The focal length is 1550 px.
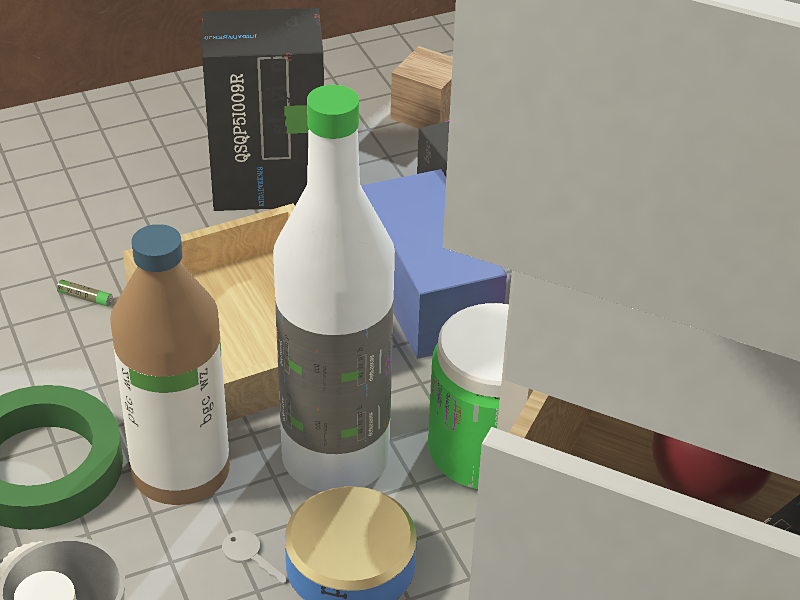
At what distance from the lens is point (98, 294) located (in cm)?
120.0

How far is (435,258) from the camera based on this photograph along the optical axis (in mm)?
1154

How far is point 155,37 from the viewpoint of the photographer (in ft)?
4.64

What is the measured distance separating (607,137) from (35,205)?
0.87m

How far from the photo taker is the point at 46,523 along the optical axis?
1.04 m

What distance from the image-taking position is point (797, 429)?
661 millimetres

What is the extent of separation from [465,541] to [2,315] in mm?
410

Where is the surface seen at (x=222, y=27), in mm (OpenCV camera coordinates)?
(-140, -214, 1222)

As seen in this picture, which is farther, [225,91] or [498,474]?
[225,91]

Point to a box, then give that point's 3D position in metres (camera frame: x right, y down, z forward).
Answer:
[259,103], at (-0.111, -0.155, 1.225)

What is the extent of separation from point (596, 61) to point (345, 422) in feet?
1.85

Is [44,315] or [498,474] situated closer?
[498,474]

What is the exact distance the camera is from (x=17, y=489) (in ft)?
3.39

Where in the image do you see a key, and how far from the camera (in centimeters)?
[248, 552], 102.6 centimeters

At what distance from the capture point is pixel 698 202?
1.655ft

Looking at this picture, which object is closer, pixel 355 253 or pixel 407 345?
pixel 355 253

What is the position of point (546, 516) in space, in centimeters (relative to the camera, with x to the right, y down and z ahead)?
(6.9, 10.2, 73.0)

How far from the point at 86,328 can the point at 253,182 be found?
191 mm

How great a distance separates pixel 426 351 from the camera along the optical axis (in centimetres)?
116.6
